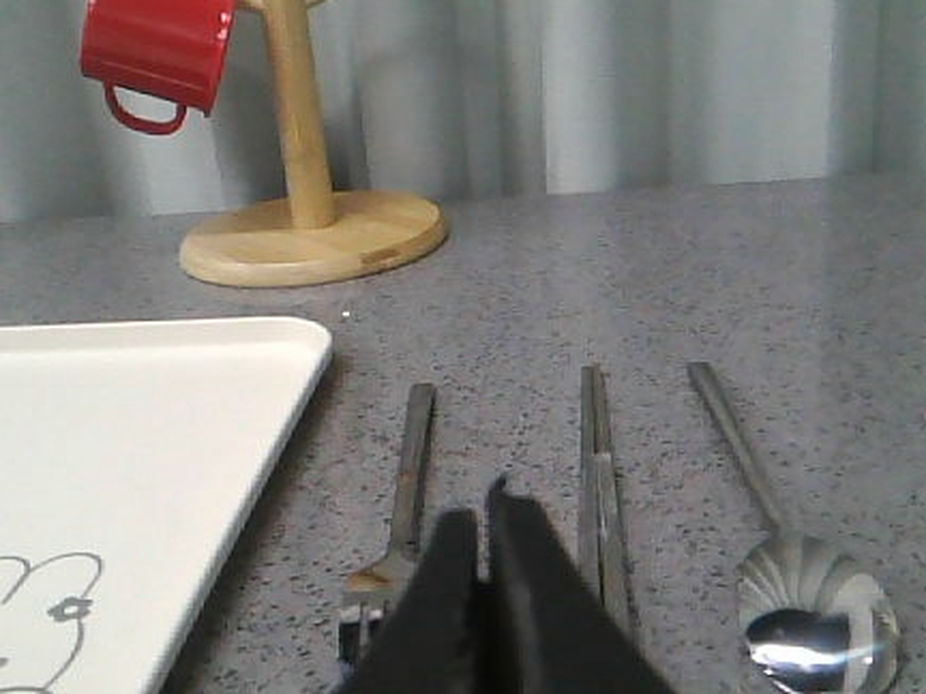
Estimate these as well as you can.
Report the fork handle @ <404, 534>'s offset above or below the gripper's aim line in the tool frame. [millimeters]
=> 106 millimetres down
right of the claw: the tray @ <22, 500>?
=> No
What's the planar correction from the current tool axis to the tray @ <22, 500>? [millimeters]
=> 153 millimetres left, 116 millimetres down
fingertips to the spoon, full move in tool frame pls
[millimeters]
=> 78 millimetres right, 89 millimetres down, 110 millimetres forward
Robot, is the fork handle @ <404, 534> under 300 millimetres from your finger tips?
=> Yes
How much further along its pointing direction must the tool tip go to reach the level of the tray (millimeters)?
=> 206 millimetres
